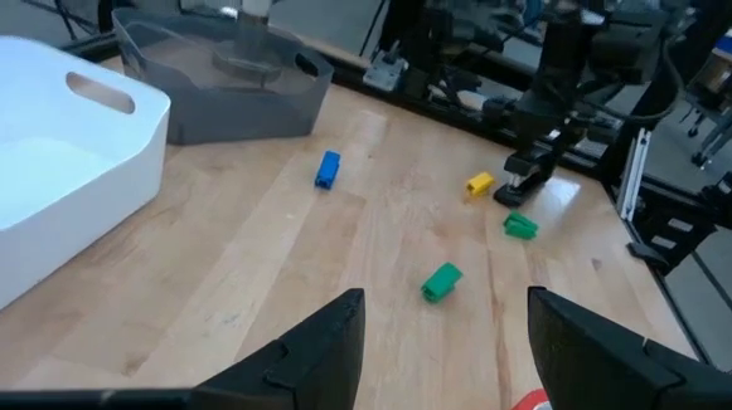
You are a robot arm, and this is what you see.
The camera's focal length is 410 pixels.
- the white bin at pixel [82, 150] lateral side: Left.
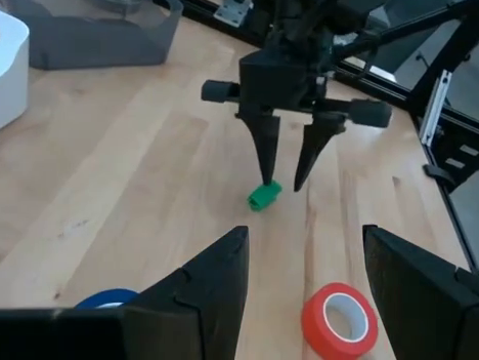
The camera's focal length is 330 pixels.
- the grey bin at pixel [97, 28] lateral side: Left.
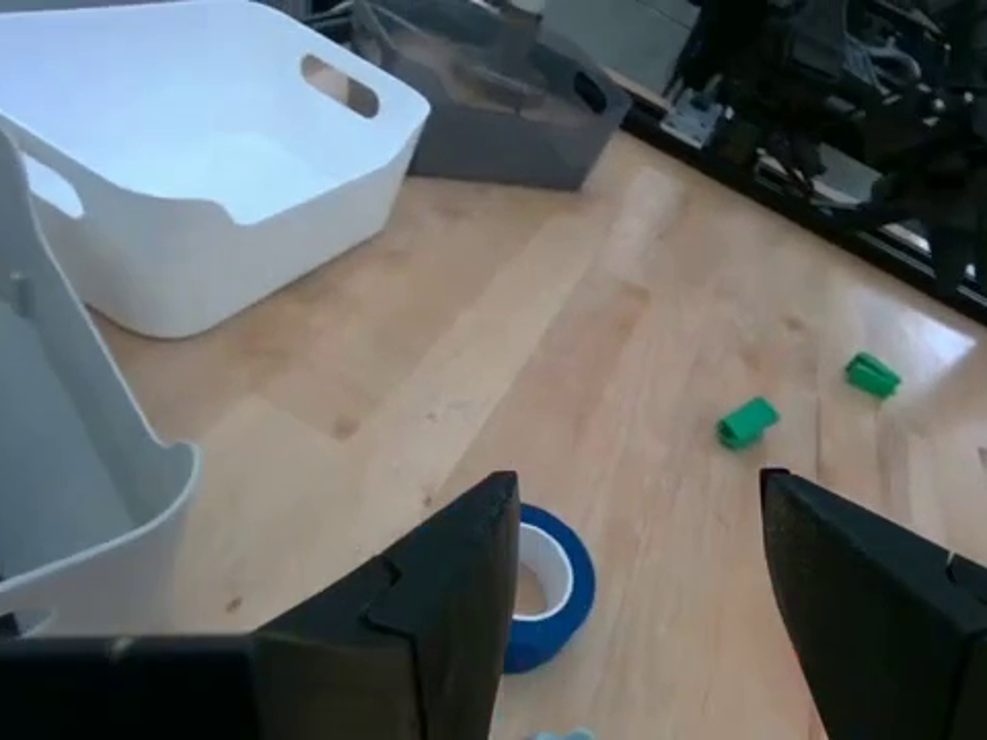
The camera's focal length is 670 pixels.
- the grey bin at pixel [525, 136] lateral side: Left.
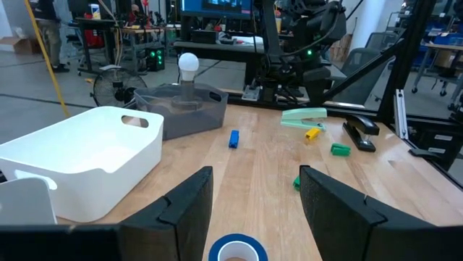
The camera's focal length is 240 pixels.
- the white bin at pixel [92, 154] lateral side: Left.
